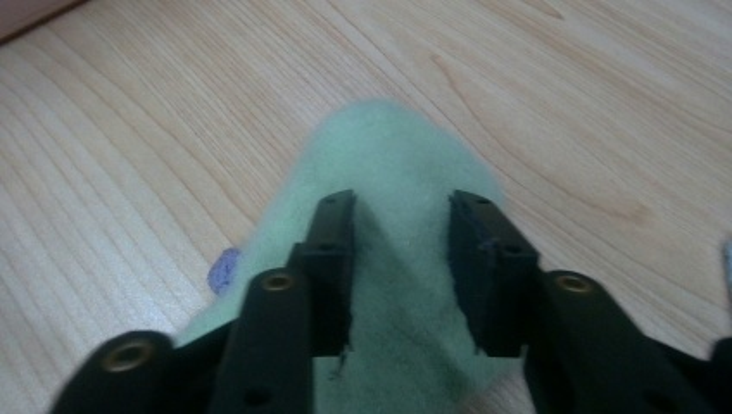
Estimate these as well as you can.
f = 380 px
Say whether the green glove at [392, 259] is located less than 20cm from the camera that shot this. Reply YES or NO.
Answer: YES
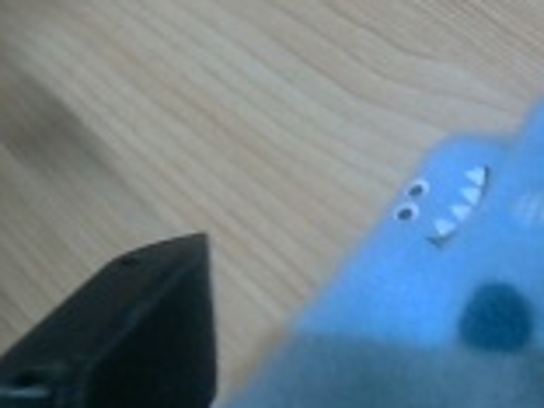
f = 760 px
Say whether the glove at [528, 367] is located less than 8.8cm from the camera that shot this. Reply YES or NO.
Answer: NO
